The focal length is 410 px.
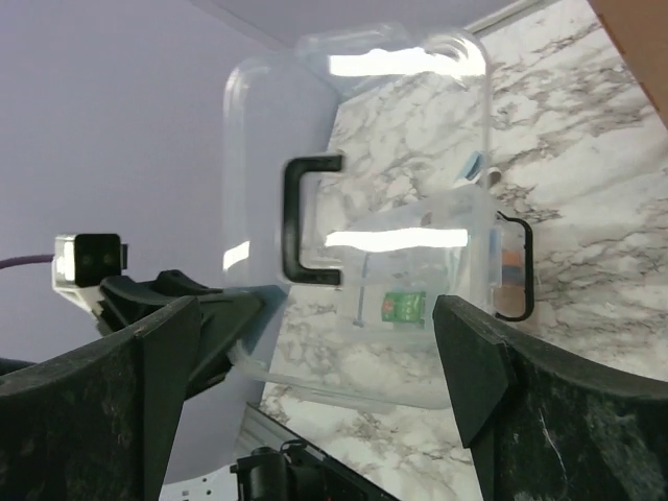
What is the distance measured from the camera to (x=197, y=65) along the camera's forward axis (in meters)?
0.796

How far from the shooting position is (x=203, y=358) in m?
0.266

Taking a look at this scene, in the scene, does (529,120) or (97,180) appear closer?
(529,120)

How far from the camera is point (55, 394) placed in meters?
0.070

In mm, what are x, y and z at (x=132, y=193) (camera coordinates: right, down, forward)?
(-364, -105, 729)

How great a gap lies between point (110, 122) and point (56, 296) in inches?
12.12

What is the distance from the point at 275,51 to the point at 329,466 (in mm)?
816

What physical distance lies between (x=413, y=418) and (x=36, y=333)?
59.8 centimetres

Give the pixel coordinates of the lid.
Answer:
(355, 136)

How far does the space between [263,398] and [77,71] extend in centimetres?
68.0

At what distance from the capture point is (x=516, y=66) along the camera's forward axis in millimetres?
591

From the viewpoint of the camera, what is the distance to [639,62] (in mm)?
266

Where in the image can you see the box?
(428, 272)

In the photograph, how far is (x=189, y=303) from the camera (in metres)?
0.136

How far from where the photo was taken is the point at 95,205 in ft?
2.282

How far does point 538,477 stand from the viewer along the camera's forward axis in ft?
0.256

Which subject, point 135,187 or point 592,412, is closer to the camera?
point 592,412

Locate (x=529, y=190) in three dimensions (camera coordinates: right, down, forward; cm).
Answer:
(24.3, -7.8, 51.3)

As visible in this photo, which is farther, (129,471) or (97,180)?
(97,180)
